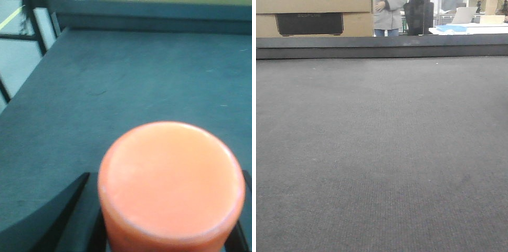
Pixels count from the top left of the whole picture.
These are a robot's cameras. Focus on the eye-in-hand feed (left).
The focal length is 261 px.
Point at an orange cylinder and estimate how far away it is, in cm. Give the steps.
Position in the image: (171, 179)
Edge pixels: (97, 186), (245, 186)
Span in pixels = 245 - 97 = 148 px
Physical span ~ 4.6 cm
Depth = focal length * physical span / span in pixels = 261 * 4.6 / 148 = 8.1 cm
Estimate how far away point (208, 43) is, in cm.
66.6
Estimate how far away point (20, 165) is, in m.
0.408
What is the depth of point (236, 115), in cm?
48.4
